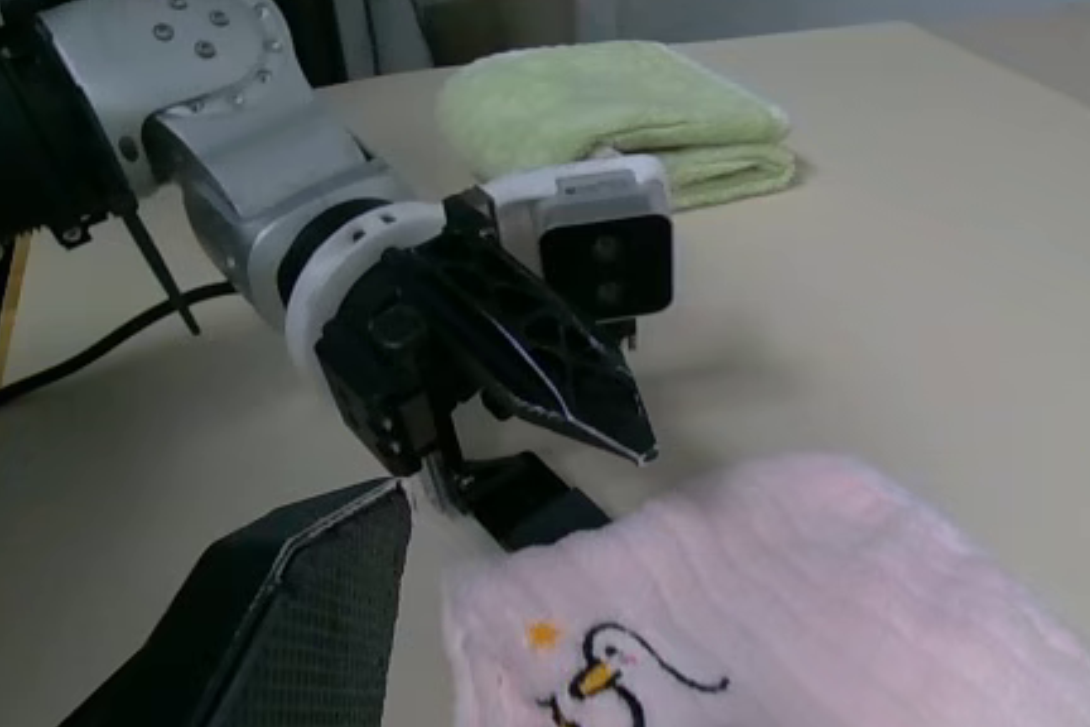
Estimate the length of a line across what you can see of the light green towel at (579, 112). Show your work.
True size ≈ 17.5 cm
Edge pixels: (441, 91), (781, 143)
Size in pixels = √((781 − 441)² + (143 − 91)²) = 344 px
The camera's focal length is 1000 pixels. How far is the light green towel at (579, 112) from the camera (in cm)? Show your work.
Depth = focal length × true size / size in pixels = 1000 × 17.5 / 344 = 50.9 cm
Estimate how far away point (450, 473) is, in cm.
29.1
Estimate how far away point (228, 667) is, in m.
0.064
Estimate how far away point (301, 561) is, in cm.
7.4
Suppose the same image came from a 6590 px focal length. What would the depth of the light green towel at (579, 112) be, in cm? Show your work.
Depth = focal length × true size / size in pixels = 6590 × 17.5 / 344 = 335.2 cm
